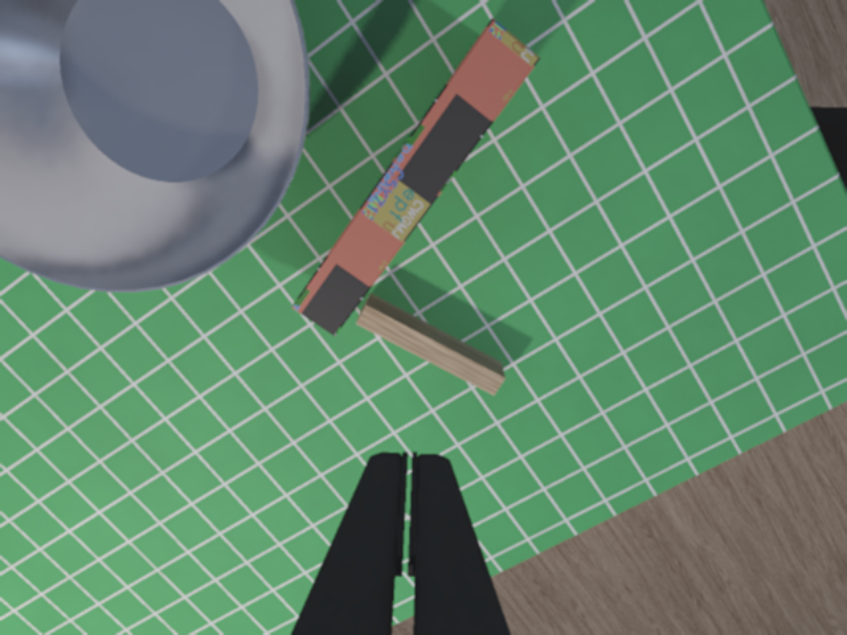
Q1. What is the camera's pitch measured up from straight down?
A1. ~20°

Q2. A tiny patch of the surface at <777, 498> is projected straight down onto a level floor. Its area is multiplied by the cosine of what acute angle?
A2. ~0°

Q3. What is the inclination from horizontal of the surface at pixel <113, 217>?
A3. ~54°

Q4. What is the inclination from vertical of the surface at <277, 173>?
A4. ~29°

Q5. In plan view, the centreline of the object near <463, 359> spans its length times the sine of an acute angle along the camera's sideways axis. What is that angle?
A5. ~66°

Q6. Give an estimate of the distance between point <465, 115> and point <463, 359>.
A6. ~0.125 m

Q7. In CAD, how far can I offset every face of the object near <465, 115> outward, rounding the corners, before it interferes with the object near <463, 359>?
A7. ~0.006 m

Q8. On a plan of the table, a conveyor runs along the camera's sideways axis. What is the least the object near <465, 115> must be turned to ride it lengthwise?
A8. ~54°

